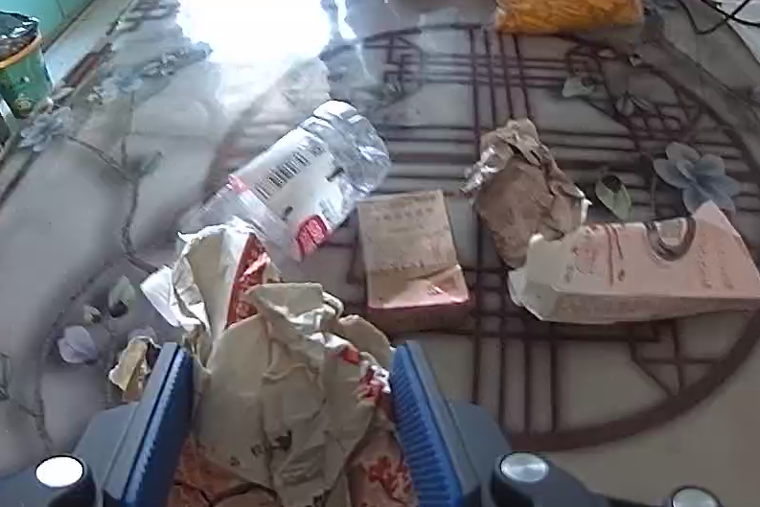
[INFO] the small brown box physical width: 53 millimetres
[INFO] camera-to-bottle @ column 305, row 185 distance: 343 millimetres
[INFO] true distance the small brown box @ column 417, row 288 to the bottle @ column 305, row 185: 88 millimetres
